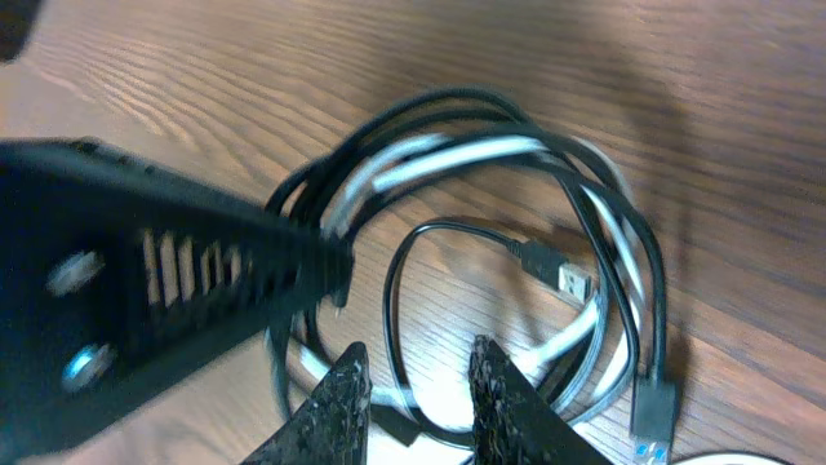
My hand camera: how far up or down to the black USB plug at (x=654, y=404) from my aim? I need it in centimeters. Down: 6.0 centimeters
Quick one: lateral offset from the jaws to the black USB plug at (x=654, y=404)? I need it in centimeters. Right: 9.7 centimeters
Tool tip moves 3.9 centimeters along its heading. Still short of the black USB plug at (x=654, y=404) afterwards? Return a boolean. True
